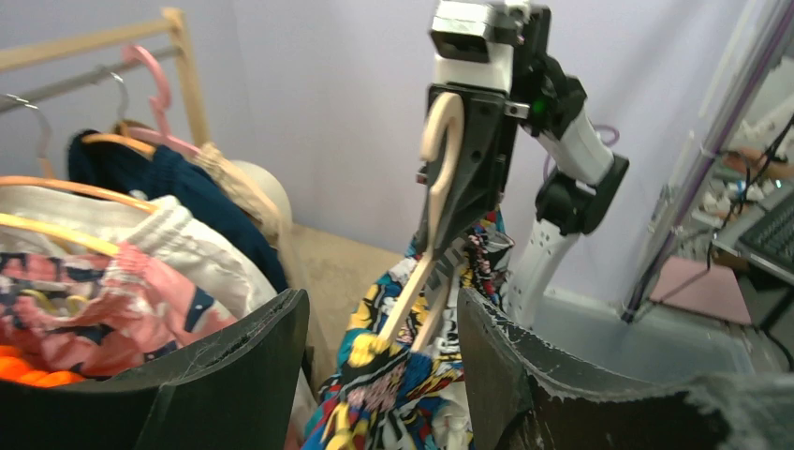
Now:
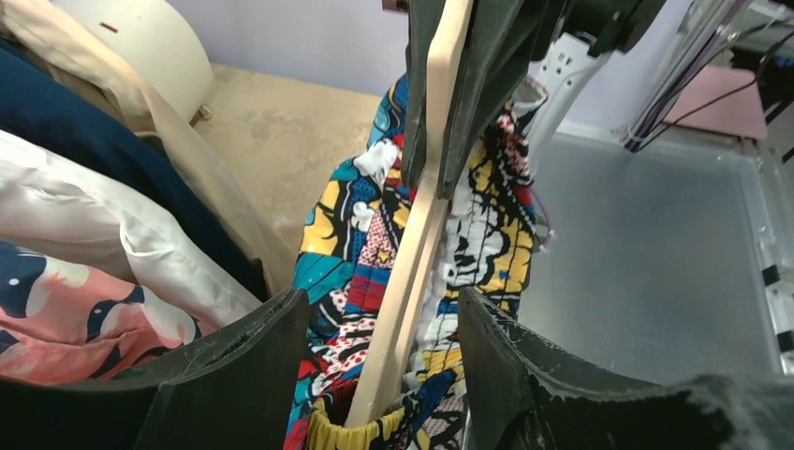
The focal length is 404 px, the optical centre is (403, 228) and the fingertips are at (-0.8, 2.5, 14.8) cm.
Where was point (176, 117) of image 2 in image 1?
[290, 239]
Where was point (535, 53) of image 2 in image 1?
[489, 206]
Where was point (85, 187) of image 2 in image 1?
[244, 265]
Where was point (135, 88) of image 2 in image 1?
[275, 219]
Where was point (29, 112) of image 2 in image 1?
[222, 224]
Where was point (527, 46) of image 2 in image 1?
[483, 202]
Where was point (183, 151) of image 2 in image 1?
[289, 260]
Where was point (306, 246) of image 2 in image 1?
[350, 325]
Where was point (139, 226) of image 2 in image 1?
[259, 295]
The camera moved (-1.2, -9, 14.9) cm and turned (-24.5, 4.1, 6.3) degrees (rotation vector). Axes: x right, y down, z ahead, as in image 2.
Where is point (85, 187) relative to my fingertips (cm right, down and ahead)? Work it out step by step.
Match in image 1: (244, 265)
Lens distortion: small
With the camera's turn undone = (244, 265) rotated by (24.5, -4.1, -6.3) degrees = (196, 106)
Shift in x = 196 - 85 = 111 px
Pixels from centre = 196 - 403 = -207 px
Depth = (focal length × move right - pixels from centre × move ahead) / shift = (404 × (-1.2) - (-207) × 14.9) / 111 = (-484.8 - (-3084.3)) / 111 = 2599.5 / 111 = 23.4 cm
Right of the camera ≈ -18.7 cm
Down from the camera ≈ -2.5 cm
From the fingertips = (right, down, depth) - fingertips = (-18.7, -2.5, 23.4) - (-0.8, 2.5, 14.8) = (-17.9, -5.0, 8.6) cm
Would the fingertips close on that exact spot? no
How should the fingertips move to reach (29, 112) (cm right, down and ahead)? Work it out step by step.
Match in image 1: (222, 224)
Lens distortion: small
With the camera's turn undone = (222, 224) rotated by (24.5, -4.1, -6.3) degrees = (157, 61)
Shift in x = 157 - 29 = 128 px
Pixels from centre = 157 - 403 = -246 px
Depth = (focal length × move right - pixels from centre × move ahead) / shift = (404 × (-1.2) - (-246) × 14.9) / 128 = (-484.8 - (-3665.4)) / 128 = 3180.6 / 128 = 24.8 cm
Right of the camera ≈ -23.2 cm
Down from the camera ≈ -7.3 cm
From the fingertips = (right, down, depth) - fingertips = (-23.2, -7.3, 24.8) - (-0.8, 2.5, 14.8) = (-22.4, -9.8, 10.0) cm
Would the fingertips close on that exact spot? no
